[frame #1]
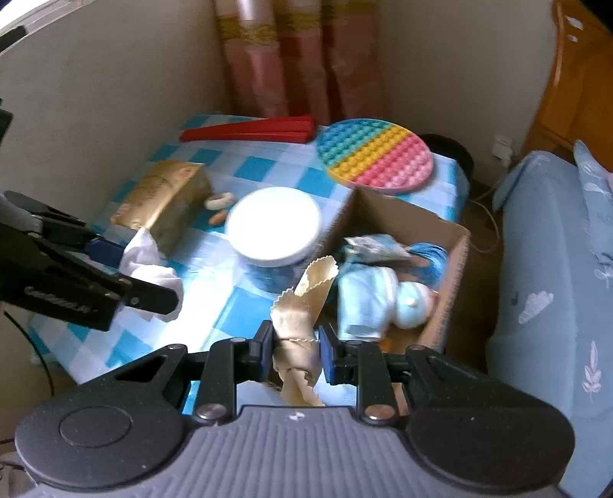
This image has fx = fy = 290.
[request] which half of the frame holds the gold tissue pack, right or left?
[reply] left
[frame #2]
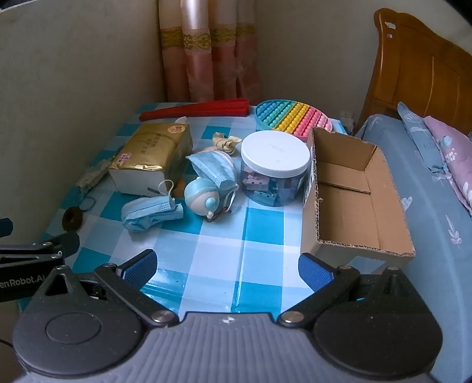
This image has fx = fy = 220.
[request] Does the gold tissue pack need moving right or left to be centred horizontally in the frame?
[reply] right
